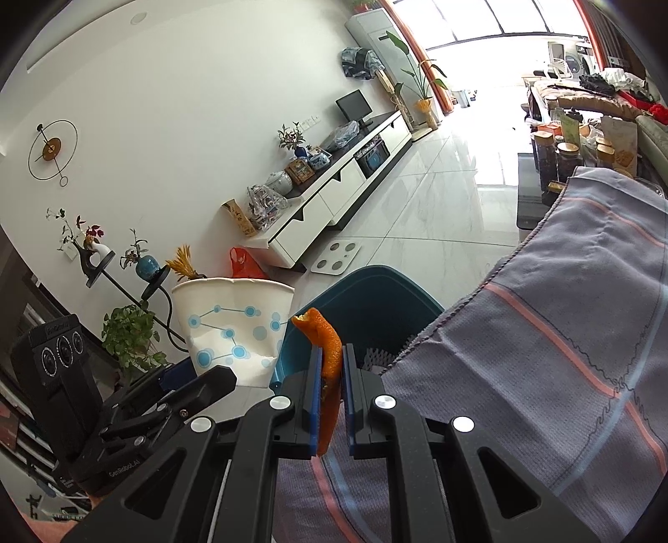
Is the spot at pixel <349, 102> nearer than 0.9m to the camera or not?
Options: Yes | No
No
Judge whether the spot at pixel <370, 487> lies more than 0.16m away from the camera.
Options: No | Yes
No
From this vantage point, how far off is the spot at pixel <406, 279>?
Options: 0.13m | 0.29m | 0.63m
0.29m
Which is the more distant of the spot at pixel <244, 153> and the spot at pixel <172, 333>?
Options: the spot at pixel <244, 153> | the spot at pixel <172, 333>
the spot at pixel <244, 153>
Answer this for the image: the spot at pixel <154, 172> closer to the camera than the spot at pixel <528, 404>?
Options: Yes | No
No
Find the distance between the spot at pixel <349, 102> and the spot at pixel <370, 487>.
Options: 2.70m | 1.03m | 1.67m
2.70m
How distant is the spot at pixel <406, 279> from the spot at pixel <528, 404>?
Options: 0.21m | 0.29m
0.21m
